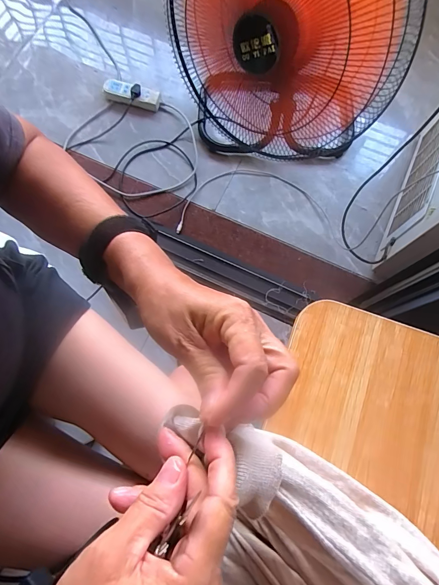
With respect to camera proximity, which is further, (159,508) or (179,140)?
(179,140)

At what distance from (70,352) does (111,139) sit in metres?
0.81

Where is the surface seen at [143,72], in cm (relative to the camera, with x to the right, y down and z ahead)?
(-25.1, -72.6, 114.4)

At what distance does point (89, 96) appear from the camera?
3.286ft

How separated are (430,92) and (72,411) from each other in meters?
1.34

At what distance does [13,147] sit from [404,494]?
0.45 metres

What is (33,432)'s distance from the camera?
411mm

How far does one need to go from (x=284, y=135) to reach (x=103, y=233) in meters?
0.78

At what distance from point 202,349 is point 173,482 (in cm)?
7.8

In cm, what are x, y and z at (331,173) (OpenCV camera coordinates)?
(32.4, -34.3, 99.0)

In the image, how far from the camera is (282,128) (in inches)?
35.45

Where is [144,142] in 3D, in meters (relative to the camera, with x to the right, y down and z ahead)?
(-0.212, -0.427, 0.984)

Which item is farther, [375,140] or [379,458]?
[375,140]

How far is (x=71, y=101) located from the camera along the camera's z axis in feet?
3.33

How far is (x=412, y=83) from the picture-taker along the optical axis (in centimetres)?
112.4

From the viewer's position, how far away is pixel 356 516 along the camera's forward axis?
0.23 meters

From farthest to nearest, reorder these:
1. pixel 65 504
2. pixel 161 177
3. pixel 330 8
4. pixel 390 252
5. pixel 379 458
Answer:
pixel 161 177 > pixel 390 252 > pixel 330 8 > pixel 65 504 > pixel 379 458

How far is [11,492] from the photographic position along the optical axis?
1.166ft

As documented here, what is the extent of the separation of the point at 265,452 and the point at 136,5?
4.433ft

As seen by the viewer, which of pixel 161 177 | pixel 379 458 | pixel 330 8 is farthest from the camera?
pixel 161 177

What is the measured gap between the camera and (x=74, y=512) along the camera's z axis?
354mm

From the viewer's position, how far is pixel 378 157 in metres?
1.03

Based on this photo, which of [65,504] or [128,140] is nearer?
[65,504]
